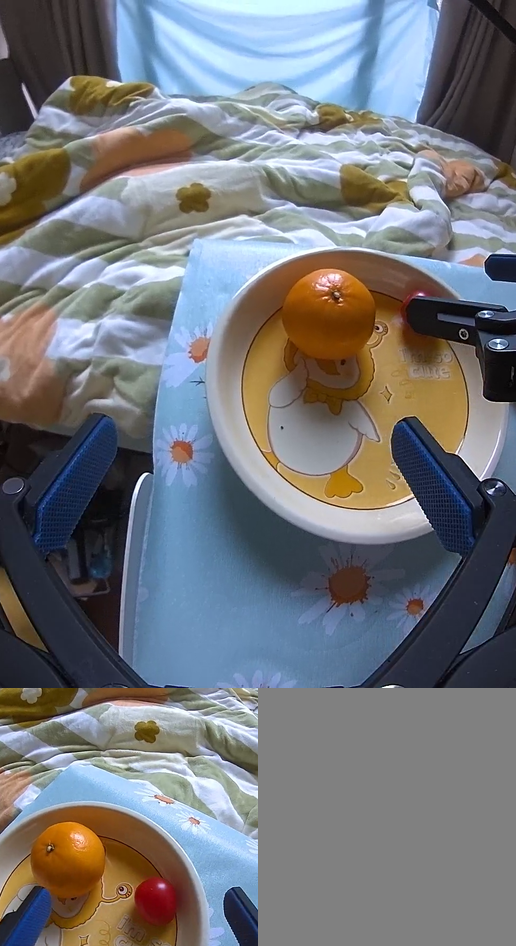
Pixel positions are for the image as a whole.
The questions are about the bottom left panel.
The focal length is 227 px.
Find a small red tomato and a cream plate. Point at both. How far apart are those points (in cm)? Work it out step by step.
Small red tomato: pixel (155, 901), depth ≈ 14.9 cm
Cream plate: pixel (194, 871), depth ≈ 15.0 cm
Gap in the image plane ≈ 3.3 cm
Depth gap = 15.0 - 14.9 = 0.1 cm
Distance = sqrt(gap in the image plane^2 + depth gap^2) = sqrt(3.3^2 + 0.1^2) = 3.3 cm
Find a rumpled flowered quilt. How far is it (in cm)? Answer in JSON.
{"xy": [172, 732], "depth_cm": 52.2}
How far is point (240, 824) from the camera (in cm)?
39.4
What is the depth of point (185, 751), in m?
0.52
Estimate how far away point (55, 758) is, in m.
0.57
